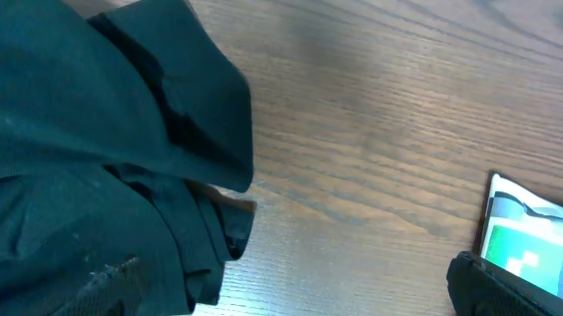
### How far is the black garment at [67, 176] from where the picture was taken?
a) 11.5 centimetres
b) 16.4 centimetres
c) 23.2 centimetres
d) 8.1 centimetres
c) 23.2 centimetres

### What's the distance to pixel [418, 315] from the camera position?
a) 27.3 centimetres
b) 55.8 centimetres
a) 27.3 centimetres

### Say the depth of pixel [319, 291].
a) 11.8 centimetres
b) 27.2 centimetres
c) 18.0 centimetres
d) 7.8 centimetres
b) 27.2 centimetres

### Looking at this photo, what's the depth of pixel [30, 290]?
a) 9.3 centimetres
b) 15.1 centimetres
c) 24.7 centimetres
c) 24.7 centimetres

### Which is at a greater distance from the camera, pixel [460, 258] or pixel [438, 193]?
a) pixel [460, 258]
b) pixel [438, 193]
b) pixel [438, 193]

